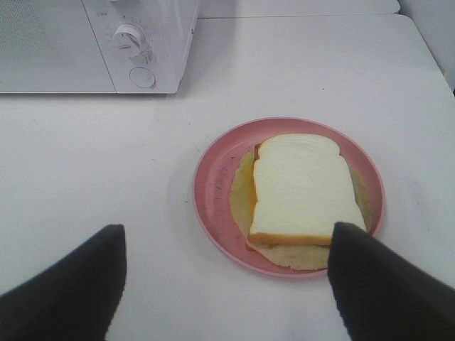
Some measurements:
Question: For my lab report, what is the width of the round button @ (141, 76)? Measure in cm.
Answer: 3.5 centimetres

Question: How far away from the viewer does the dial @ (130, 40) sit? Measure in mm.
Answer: 444 millimetres

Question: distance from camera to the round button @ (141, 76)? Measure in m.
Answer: 0.506 metres

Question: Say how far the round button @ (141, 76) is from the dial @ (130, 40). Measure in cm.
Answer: 6.9 centimetres

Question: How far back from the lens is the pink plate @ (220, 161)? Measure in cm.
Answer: 44.2 centimetres

